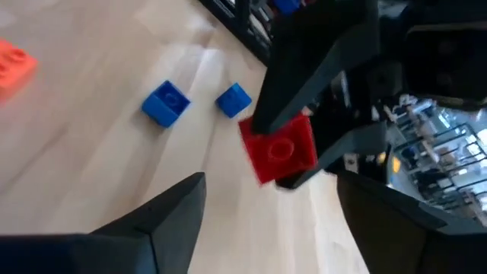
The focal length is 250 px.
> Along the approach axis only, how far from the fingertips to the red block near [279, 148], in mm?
15 mm
